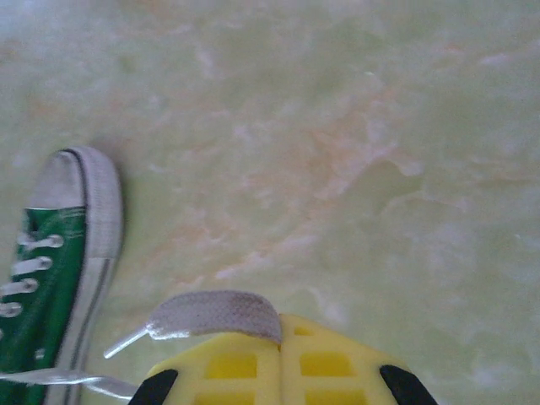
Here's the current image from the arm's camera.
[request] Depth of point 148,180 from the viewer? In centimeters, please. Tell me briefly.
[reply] 26.4 cm or so.
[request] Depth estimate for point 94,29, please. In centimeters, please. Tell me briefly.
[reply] About 34.2 cm.
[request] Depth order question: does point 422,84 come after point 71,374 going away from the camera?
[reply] No
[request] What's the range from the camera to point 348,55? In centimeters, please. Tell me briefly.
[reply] About 22.2 cm.
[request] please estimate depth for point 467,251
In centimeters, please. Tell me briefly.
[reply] Maybe 16.9 cm.
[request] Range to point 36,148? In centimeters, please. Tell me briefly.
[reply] That's 33.2 cm.
